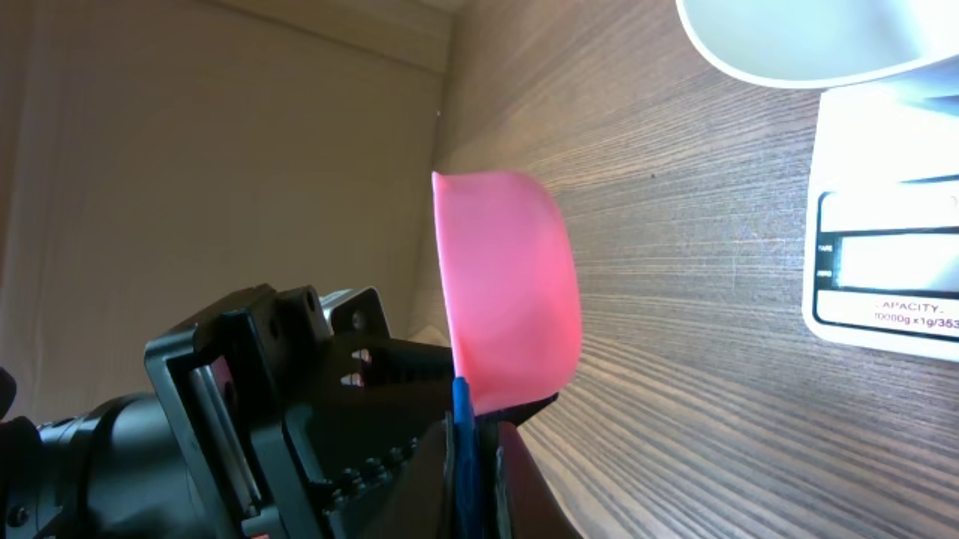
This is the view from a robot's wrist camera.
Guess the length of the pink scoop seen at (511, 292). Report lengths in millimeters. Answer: 65mm
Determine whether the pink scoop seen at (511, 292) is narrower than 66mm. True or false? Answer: true
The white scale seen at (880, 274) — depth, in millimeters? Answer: 180mm
